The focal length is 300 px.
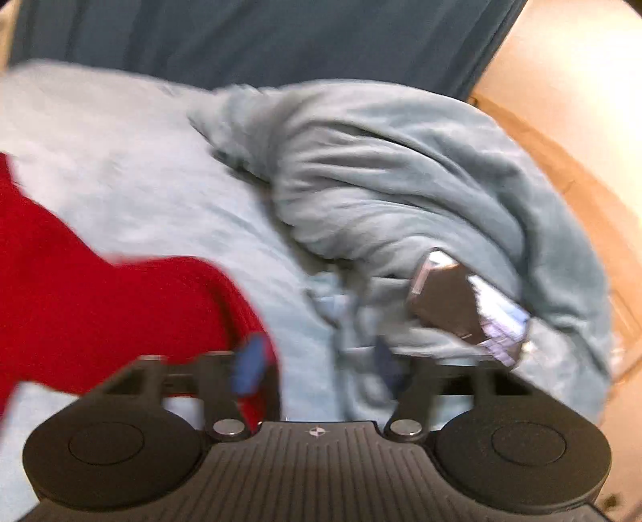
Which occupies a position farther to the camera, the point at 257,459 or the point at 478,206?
the point at 478,206

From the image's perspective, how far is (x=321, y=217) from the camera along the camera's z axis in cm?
41.2

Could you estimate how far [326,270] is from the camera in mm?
424

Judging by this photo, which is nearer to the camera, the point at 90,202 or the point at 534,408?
the point at 534,408

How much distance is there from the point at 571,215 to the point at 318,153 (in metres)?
0.389

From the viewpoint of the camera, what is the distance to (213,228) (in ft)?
1.406

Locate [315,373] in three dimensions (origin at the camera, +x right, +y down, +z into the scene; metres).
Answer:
(-0.001, 0.121, 0.336)

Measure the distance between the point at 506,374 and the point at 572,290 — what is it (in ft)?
1.249

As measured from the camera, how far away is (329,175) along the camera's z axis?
40.7 cm

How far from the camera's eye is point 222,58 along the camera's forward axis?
87.0 cm

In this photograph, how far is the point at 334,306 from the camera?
0.381m

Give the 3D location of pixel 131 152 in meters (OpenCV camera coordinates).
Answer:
(-0.350, -0.221, 0.456)

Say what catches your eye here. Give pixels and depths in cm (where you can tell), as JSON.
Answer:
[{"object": "rumpled grey-blue blanket", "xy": [401, 192], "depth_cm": 37.2}, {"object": "phone", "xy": [461, 308]}]

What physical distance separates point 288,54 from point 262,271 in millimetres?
966

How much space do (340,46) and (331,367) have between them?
45.62 inches

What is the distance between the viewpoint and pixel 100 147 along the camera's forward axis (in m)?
0.421

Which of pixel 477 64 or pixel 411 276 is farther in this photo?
pixel 477 64

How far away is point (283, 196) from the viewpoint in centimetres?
47.9
